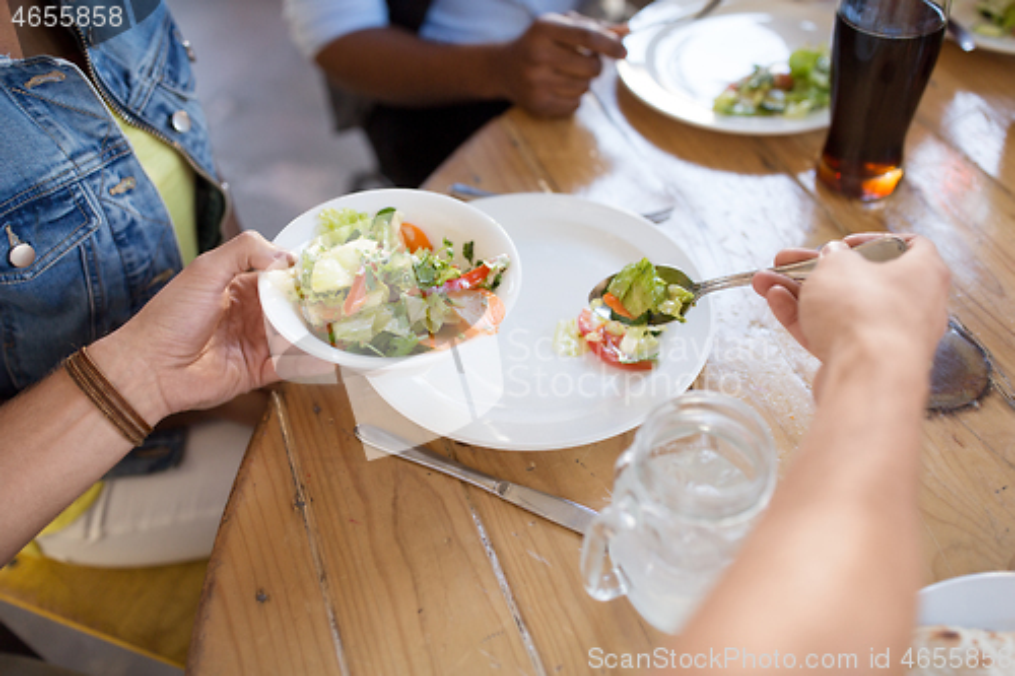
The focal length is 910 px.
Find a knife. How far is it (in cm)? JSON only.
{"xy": [482, 480], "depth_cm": 60.9}
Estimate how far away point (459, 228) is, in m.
0.670
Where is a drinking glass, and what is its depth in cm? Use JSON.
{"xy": [681, 506], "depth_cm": 46.0}
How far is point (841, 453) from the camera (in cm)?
44.9
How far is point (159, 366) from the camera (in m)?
0.670
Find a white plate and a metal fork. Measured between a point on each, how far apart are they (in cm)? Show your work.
White plate: at (522, 348), depth ~ 67.6 cm
Metal fork: at (490, 193), depth ~ 79.2 cm
Gap across the image ~ 13.5 cm
Depth gap = 79.2 - 67.6 = 11.6 cm
Straight-line distance = sqrt(gap across the image**2 + depth gap**2) = sqrt(13.5**2 + 11.6**2) = 17.8 cm
